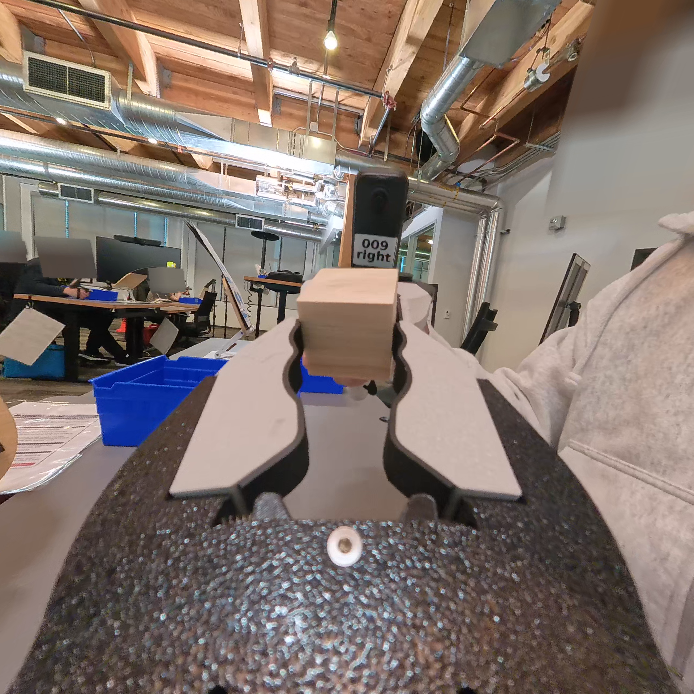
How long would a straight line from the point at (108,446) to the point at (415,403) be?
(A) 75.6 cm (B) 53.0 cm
B
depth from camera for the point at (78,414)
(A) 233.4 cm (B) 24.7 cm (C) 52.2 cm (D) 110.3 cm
C
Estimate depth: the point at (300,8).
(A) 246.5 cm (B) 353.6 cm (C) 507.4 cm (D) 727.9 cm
A
